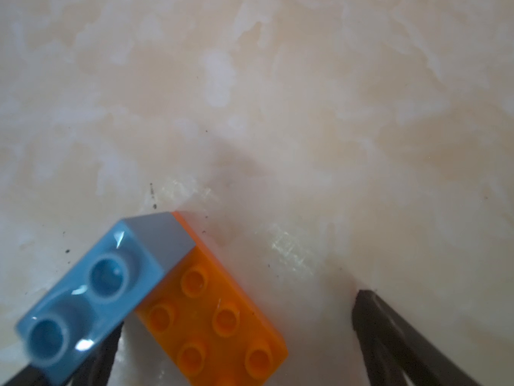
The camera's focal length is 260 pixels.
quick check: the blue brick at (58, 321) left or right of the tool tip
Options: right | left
left
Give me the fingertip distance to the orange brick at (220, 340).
0.012 m
